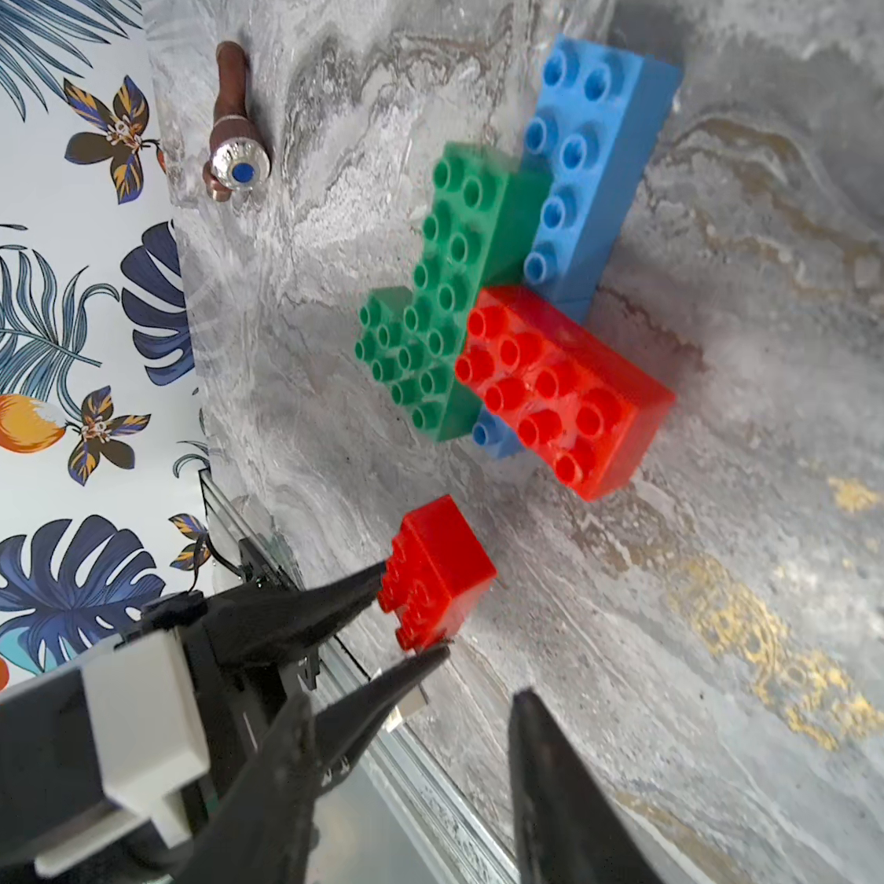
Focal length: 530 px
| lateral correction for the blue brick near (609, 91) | right |
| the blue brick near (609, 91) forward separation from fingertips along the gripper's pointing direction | 9.6 centimeters |
